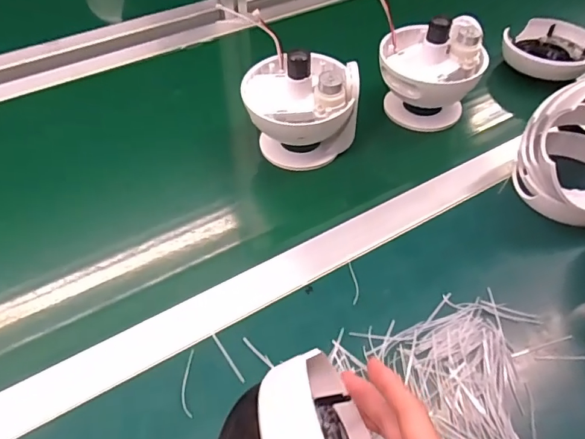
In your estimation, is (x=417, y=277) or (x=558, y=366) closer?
(x=558, y=366)

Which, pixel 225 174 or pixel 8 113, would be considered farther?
pixel 225 174

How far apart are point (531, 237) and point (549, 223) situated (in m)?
0.027

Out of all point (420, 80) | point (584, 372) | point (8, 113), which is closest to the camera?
point (584, 372)

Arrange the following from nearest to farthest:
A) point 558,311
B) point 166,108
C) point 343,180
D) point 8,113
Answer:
point 558,311 → point 343,180 → point 8,113 → point 166,108

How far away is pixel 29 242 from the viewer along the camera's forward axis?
0.736 meters

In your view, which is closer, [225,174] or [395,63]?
[395,63]

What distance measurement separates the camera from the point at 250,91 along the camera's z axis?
0.497 m

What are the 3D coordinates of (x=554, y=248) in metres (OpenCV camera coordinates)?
(0.244, 0.027, 0.440)

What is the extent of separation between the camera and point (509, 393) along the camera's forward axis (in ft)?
1.141

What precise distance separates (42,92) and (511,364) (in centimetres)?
69.6

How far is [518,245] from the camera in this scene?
0.445 meters

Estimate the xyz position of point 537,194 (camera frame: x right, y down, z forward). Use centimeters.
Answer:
(23.8, -2.4, 45.9)

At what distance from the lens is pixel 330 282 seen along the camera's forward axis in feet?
1.356

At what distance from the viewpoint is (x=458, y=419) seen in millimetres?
334

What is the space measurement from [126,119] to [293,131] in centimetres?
41.1

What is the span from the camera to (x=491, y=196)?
0.481 metres

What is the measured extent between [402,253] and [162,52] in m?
0.517

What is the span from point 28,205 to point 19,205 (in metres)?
0.011

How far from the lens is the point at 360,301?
40.0 centimetres

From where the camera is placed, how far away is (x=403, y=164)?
2.002 feet

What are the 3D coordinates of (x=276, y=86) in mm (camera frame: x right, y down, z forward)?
(-17, -140, 498)

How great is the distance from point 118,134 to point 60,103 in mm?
96
